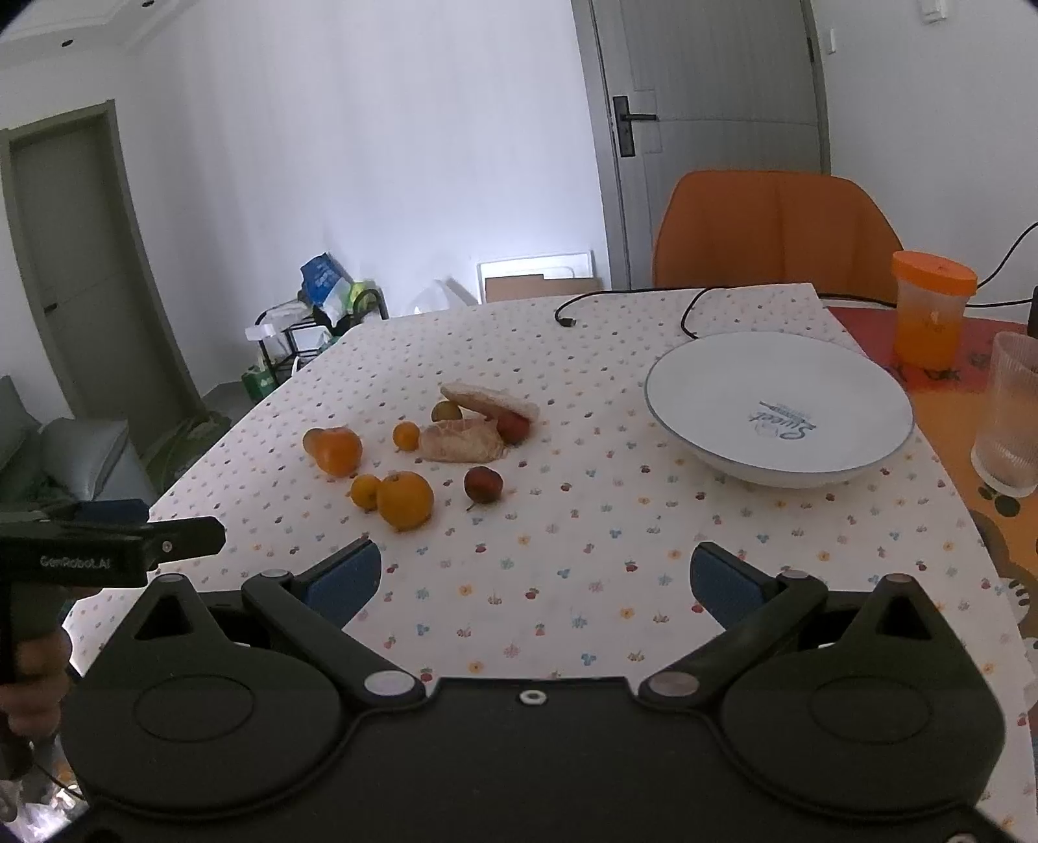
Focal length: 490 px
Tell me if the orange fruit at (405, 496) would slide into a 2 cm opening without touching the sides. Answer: No.
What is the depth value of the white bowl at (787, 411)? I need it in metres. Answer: I'd estimate 0.351 m.
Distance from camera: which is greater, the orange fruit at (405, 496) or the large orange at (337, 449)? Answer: Probably the large orange.
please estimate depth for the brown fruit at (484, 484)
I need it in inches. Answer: Depth: 12.5 in.
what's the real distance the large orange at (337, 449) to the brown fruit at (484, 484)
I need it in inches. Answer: Looks like 5.4 in.
